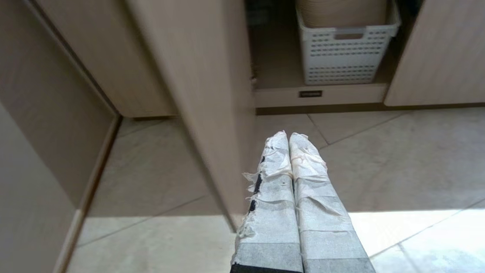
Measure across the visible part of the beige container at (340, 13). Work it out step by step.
Actual size ≈ 23.3 cm
Edge pixels: (300, 13), (385, 13)
Size in pixels = 385 - 300 = 85 px
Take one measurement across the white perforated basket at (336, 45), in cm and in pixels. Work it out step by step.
Actual size ≈ 23.6 cm
Edge pixels: (301, 50), (389, 40)
Size in pixels = √((389 - 301)² + (50 - 40)²) = 89 px
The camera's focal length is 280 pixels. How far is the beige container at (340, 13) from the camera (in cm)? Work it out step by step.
Depth = focal length × actual size / size in pixels = 280 × 23.3 / 85 = 76.8 cm
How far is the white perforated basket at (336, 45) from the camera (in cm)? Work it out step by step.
Depth = focal length × actual size / size in pixels = 280 × 23.6 / 89 = 74.2 cm
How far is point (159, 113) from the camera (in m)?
0.90
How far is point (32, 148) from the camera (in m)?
0.62
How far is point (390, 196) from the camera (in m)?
0.76
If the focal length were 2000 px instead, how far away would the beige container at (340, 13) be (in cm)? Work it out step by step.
Depth = focal length × actual size / size in pixels = 2000 × 23.3 / 85 = 548.2 cm
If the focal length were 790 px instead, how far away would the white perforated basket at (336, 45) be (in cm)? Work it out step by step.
Depth = focal length × actual size / size in pixels = 790 × 23.6 / 89 = 209.5 cm
